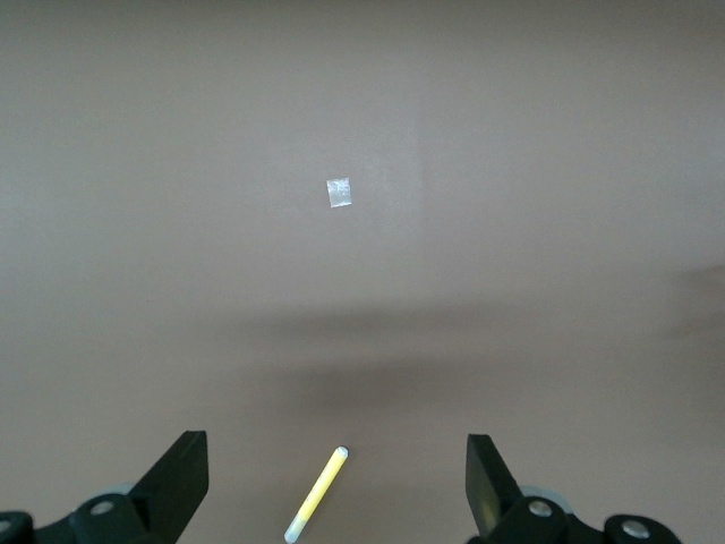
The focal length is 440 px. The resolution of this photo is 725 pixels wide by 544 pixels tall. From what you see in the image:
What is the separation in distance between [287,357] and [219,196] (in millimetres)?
198

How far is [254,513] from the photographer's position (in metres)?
0.532

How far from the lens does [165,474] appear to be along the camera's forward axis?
120mm

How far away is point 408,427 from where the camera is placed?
0.517 meters

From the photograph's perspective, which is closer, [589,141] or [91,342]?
[589,141]

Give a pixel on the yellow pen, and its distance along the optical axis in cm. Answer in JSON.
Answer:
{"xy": [316, 495], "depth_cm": 51.5}

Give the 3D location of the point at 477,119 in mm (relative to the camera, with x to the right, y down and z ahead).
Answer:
(122, -172, 478)

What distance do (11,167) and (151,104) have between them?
17.4 centimetres

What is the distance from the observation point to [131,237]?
49.6 centimetres

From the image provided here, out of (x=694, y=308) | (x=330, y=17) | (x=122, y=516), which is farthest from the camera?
(x=694, y=308)

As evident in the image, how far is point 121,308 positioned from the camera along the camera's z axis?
1.658 ft

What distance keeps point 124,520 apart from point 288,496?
481 millimetres

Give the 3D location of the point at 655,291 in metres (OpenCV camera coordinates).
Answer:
(0.330, 0.017, 0.497)

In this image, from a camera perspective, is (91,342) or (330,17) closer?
(330,17)

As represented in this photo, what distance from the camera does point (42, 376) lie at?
0.515 metres

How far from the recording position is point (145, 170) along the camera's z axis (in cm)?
48.7

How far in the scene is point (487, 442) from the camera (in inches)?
5.43

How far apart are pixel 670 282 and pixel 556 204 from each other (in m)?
0.160
